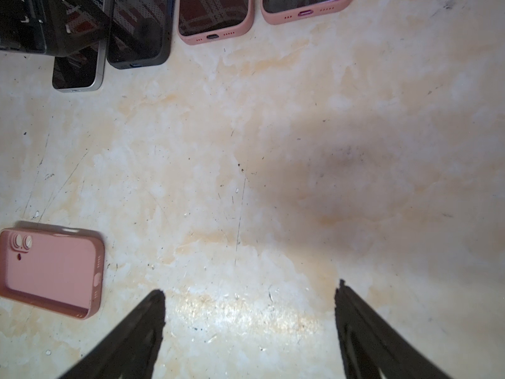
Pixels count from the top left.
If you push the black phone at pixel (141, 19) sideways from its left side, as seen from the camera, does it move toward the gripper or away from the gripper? Toward the gripper
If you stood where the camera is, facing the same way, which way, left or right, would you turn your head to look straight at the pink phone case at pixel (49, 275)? Left
